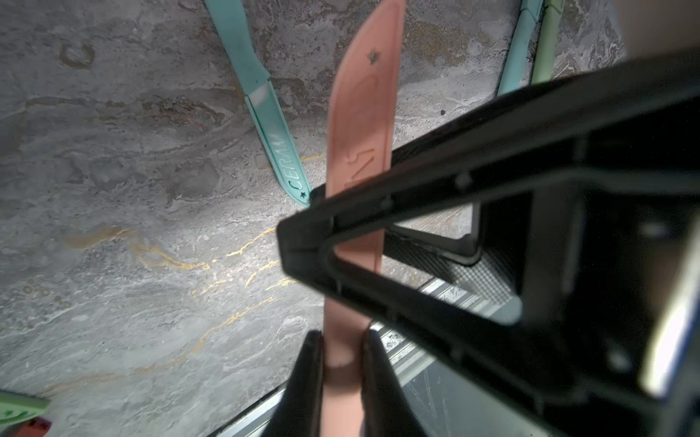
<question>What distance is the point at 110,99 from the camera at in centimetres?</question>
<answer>13.3</answer>
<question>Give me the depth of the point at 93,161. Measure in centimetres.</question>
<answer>13.6</answer>
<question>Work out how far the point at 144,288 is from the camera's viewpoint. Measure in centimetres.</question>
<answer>15.8</answer>
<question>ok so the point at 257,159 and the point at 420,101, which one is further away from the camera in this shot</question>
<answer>point at 420,101</answer>
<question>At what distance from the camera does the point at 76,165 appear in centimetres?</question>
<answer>13.4</answer>
